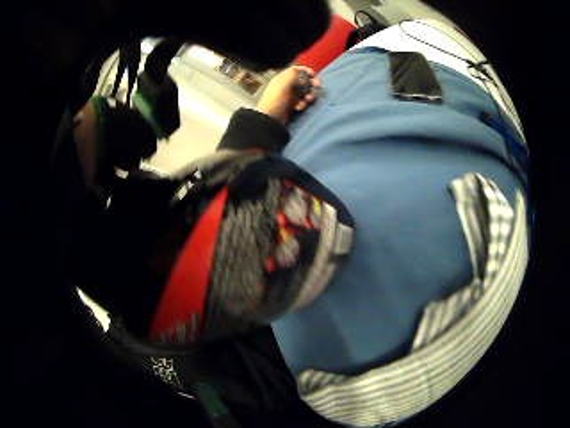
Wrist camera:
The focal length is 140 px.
Between the surface at <401, 218> and the surface at <346, 150>, the one more in the foreground is the surface at <401, 218>.
Going straight from the surface at <346, 150> to the surface at <401, 218> covers 9.2 centimetres.
Of the surface at <405, 195> and the surface at <326, 127>, the lower depth value goes to the surface at <405, 195>.
Of the surface at <383, 277> and the surface at <350, 211>, the one farther from the camera is the surface at <350, 211>.
In this image, the depth of the surface at <317, 241> is roughly 7.4 centimetres.
Going straight from the surface at <383, 277> to the surface at <326, 127> covers 18.1 centimetres.
The surface at <317, 241> lies at a distance from the surface at <405, 195> of about 8.8 centimetres.
